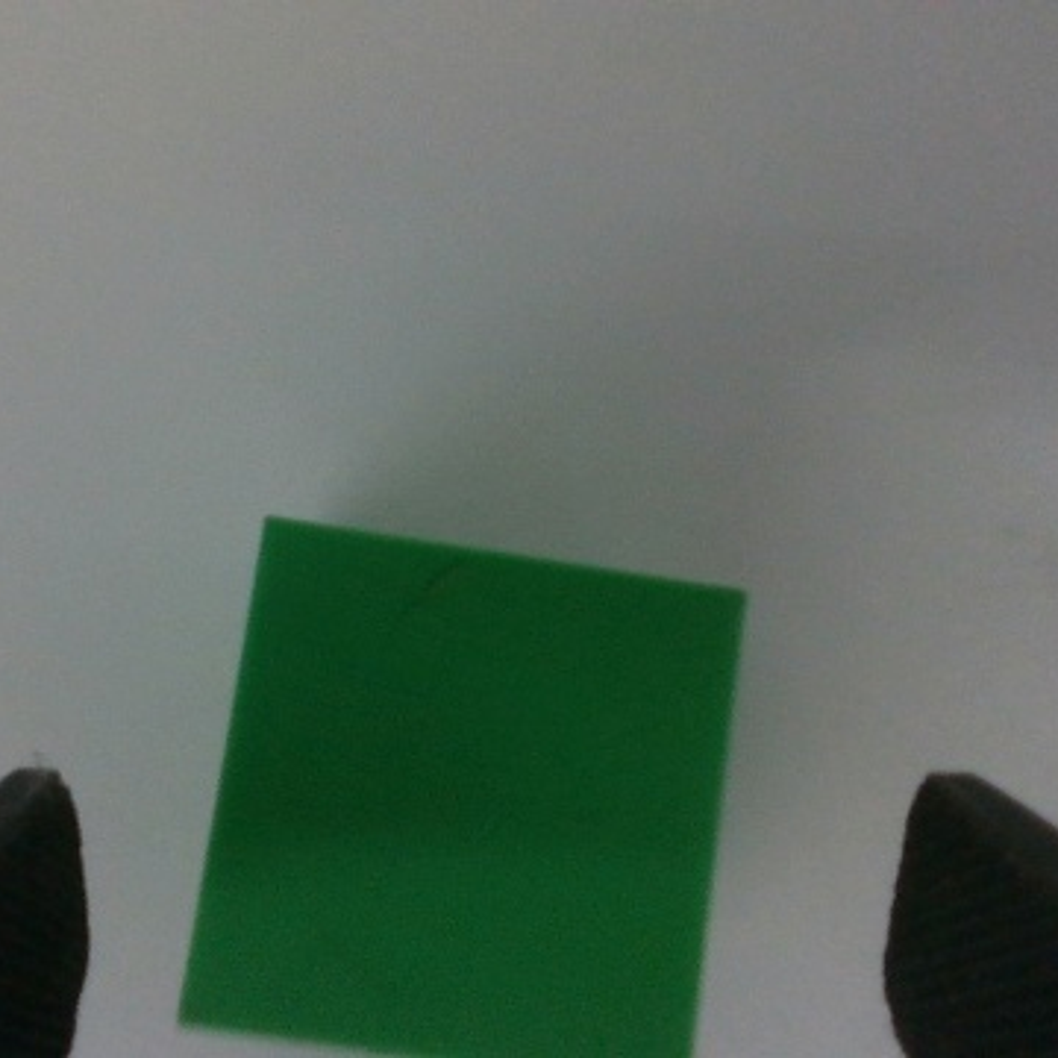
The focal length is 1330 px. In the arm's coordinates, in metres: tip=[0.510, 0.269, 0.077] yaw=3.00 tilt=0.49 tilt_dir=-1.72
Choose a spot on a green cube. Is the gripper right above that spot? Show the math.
Green cube: at (459, 868)
Where the gripper would land: (477, 860)
Gap right in the picture ≈ -0.002 m
Gap up in the picture ≈ 0.000 m
Picture right, in the arm's axes = (cos(yaw), sin(yaw)) = (cos(3.00), sin(3.00)) = (-0.990, 0.141)
Picture up, in the arm's axes = (-sin(yaw), cos(yaw)) = (-0.141, -0.990)
Move = gap right × picture right + gap up × picture up = -0.002 × (-0.990, 0.141) + 0.000 × (-0.141, -0.990) = (0.002, 0.000) m
Target = tip + move = (0.510, 0.269) + (0.002, 0.000) = (0.512, 0.269) m
Length of the move = √(0.002² + 0.000²) = 0.002 m
Lined up (within 0.02 m)? 0.002 < 0.02, so yes
